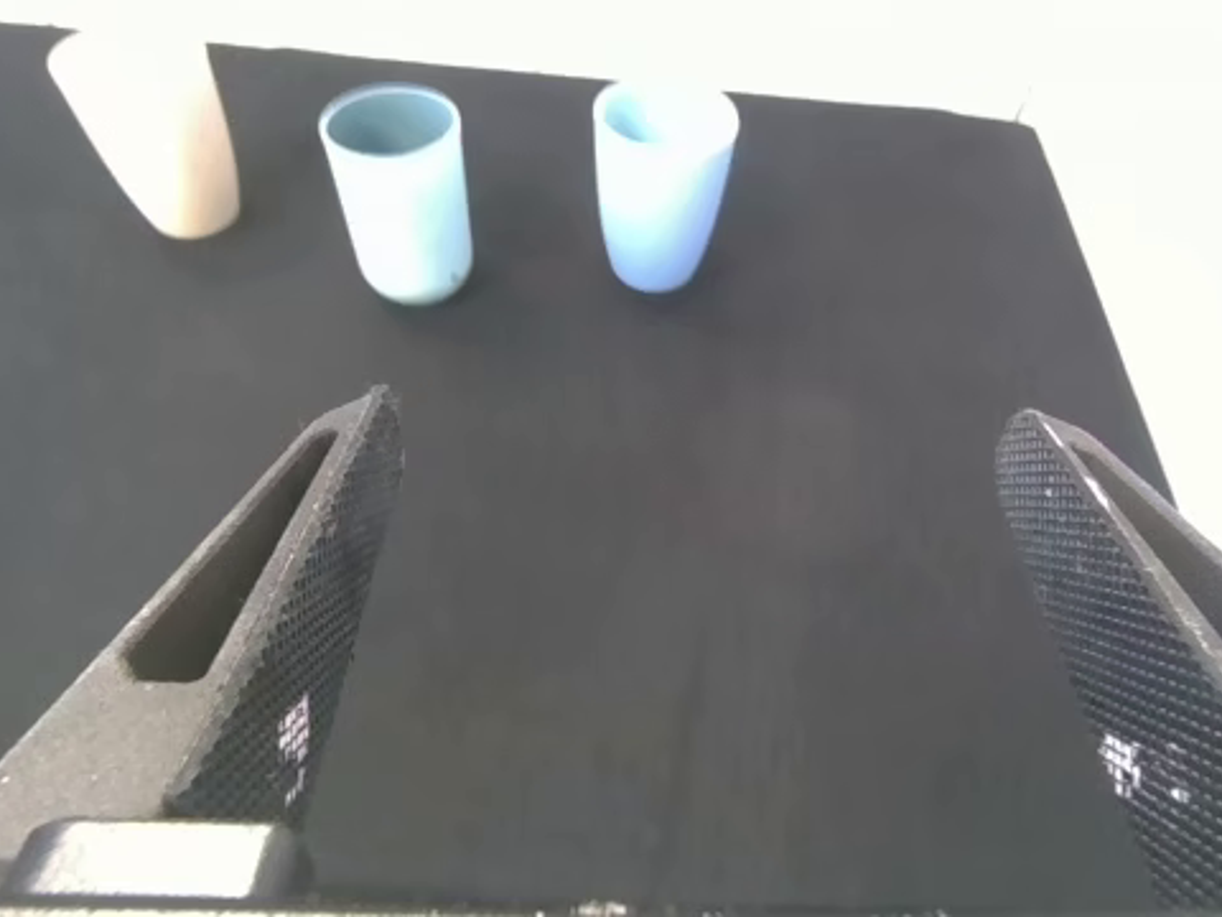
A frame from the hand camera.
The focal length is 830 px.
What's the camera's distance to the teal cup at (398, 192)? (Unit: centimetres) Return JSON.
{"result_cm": 42.2}
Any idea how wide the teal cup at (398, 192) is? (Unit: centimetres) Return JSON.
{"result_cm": 6.8}
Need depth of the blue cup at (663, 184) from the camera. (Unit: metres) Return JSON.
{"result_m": 0.437}
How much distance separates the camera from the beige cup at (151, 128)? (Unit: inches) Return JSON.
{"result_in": 17.7}
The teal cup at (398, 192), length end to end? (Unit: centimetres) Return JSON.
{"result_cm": 11.7}
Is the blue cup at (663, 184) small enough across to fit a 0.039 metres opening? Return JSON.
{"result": false}
